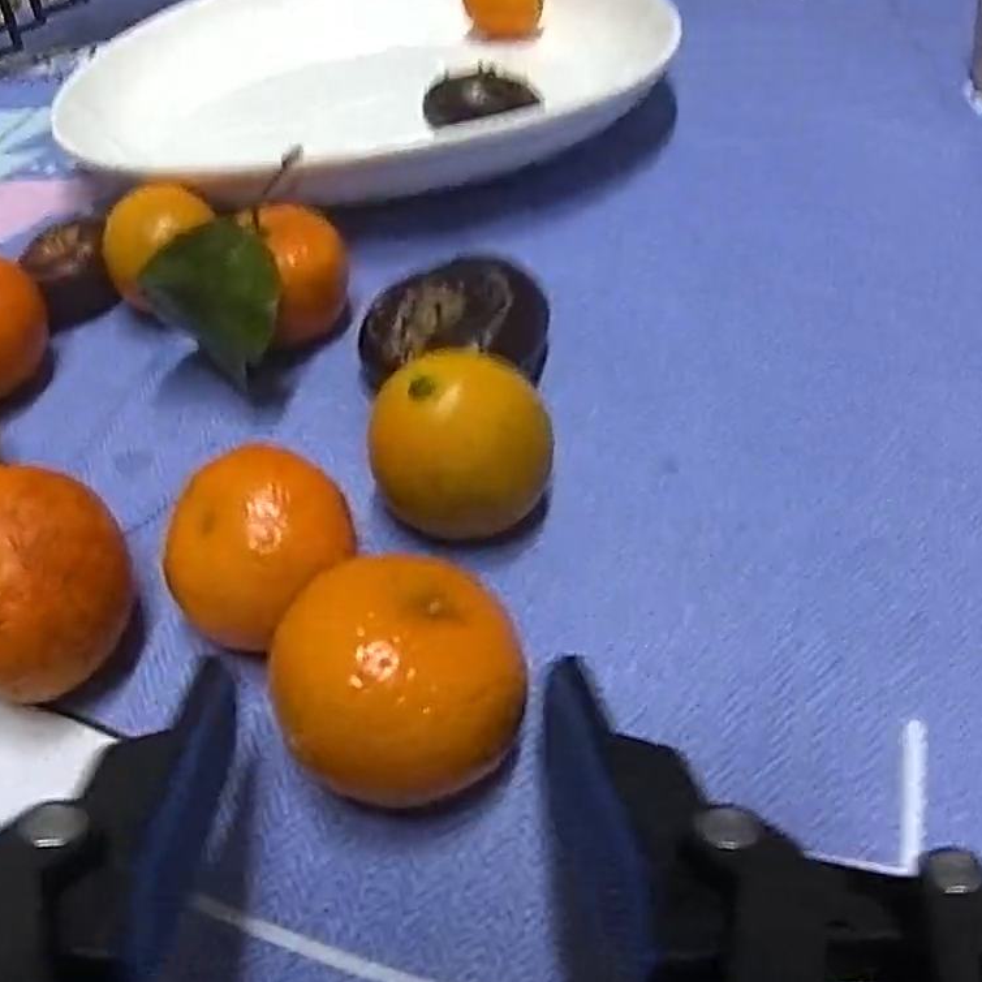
Trimming the picture from its right side, which would disappear sooner: the large orange at (x=21, y=573) or the leaf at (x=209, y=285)?

the leaf

Would turning the camera to the left make the large orange at (x=21, y=573) drift toward the edge of the frame?

no

If the leaf were knocked directly away from the fruit at (x=397, y=662), would it slide toward the right or left edge of the picture?

left

Which would a tape measure from the camera show a smaller reading for, the fruit at (x=397, y=662) or the leaf?

the fruit

Is the claim 'the fruit at (x=397, y=662) is nearer the camera than the leaf' false?

no

In pixel coordinates with the origin at the top-left and y increasing downward, which has the larger y value: the leaf or the fruit at (x=397, y=662)?

the fruit

